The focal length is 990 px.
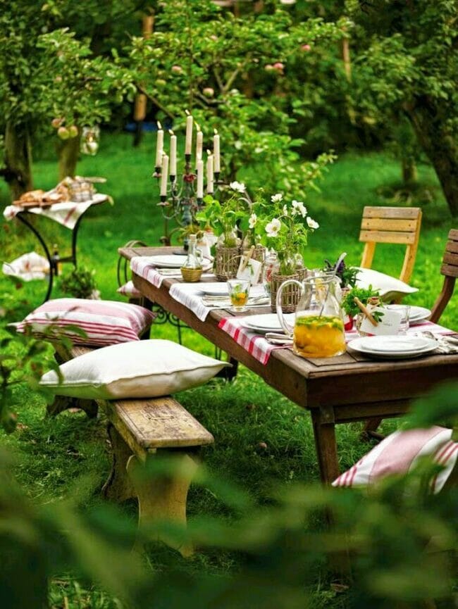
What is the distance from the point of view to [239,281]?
3270 millimetres

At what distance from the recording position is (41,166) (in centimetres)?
1419

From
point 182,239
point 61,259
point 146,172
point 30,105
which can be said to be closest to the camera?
point 182,239

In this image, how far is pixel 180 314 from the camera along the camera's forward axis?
3770mm

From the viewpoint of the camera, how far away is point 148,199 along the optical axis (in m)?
11.6

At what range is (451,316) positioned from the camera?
21.0 feet

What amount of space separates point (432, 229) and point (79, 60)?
3869 mm

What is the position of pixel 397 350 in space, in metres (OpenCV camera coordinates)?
(0.46, 0.12, 2.71)

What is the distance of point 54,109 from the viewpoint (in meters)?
7.43

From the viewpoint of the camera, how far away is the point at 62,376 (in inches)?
43.6

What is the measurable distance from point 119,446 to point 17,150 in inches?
227

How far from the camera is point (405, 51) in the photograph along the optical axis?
8.68 m

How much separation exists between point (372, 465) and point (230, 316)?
3.67 ft

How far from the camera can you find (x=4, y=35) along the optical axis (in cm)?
785

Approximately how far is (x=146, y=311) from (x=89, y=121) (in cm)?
330

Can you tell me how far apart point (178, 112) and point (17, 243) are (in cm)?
198

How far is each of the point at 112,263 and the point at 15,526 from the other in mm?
7595

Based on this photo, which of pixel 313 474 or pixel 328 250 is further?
pixel 328 250

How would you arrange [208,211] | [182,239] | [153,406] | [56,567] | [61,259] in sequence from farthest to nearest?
[61,259] → [182,239] → [208,211] → [153,406] → [56,567]

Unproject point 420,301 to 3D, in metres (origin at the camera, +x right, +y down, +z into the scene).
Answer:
(1.33, -0.02, 6.89)

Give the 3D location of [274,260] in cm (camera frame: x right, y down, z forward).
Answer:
(15, -15, 336)

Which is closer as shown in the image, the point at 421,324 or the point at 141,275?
the point at 421,324
